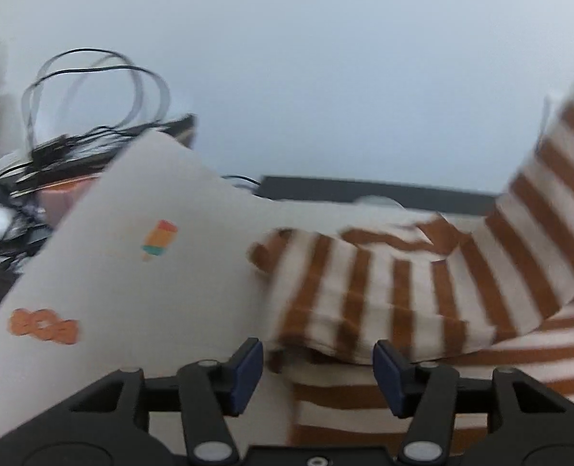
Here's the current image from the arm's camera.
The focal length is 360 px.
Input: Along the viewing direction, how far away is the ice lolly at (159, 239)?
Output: 0.329 meters
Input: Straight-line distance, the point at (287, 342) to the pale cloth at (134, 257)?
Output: 0.176 meters
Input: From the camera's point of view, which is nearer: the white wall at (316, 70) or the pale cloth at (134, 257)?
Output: the pale cloth
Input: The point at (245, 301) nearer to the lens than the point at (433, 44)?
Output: yep
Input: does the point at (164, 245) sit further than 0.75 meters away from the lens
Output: nope
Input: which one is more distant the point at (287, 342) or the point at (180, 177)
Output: the point at (180, 177)
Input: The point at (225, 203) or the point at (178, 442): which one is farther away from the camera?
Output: the point at (225, 203)
